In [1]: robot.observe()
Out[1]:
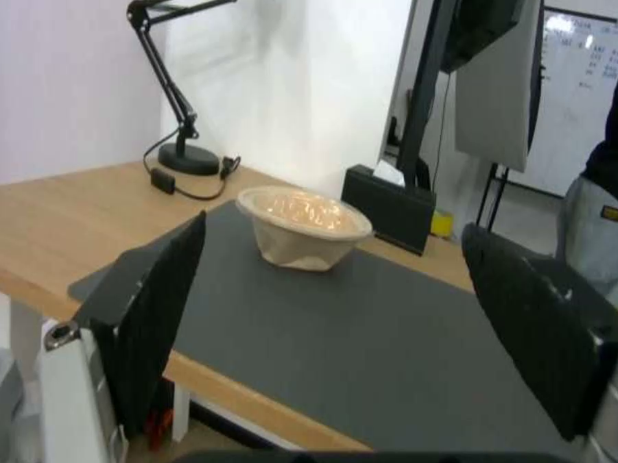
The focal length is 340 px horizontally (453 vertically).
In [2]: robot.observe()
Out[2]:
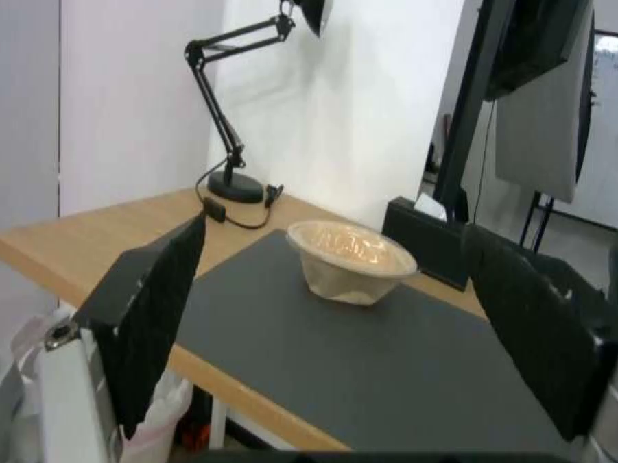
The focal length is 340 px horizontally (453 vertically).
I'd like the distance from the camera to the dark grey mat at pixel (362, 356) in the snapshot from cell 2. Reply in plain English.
The dark grey mat at pixel (362, 356) in the snapshot from cell 2 lies at roughly 44.2 cm from the camera.
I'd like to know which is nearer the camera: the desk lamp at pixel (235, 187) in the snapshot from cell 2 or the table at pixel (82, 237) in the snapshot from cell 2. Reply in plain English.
From the camera's viewpoint, the closer of the desk lamp at pixel (235, 187) in the snapshot from cell 2 and the table at pixel (82, 237) in the snapshot from cell 2 is the table.
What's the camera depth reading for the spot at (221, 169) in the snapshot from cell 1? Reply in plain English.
The range from the camera to the spot at (221, 169) in the snapshot from cell 1 is 87.4 cm.
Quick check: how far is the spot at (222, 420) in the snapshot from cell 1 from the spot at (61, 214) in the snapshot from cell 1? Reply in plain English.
The Euclidean distance from the spot at (222, 420) in the snapshot from cell 1 to the spot at (61, 214) in the snapshot from cell 1 measures 93.7 cm.
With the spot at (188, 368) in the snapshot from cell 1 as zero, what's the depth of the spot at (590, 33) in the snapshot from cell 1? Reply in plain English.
The front-to-back separation from the spot at (188, 368) in the snapshot from cell 1 back to the spot at (590, 33) in the snapshot from cell 1 is 191.0 cm.
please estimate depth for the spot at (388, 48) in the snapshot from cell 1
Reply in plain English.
Relative to the camera, the spot at (388, 48) in the snapshot from cell 1 sits at a depth of 84.4 cm.
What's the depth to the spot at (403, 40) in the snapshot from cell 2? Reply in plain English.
The z-distance from the camera to the spot at (403, 40) in the snapshot from cell 2 is 86.5 cm.
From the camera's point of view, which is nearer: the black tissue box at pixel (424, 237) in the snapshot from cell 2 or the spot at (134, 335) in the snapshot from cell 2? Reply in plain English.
The nearer to the camera, of the black tissue box at pixel (424, 237) in the snapshot from cell 2 and the spot at (134, 335) in the snapshot from cell 2, is the spot at (134, 335) in the snapshot from cell 2.
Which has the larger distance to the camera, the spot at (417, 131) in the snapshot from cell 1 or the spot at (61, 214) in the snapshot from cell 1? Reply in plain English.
Seen from the camera, of the spot at (417, 131) in the snapshot from cell 1 and the spot at (61, 214) in the snapshot from cell 1 the further one is the spot at (417, 131) in the snapshot from cell 1.
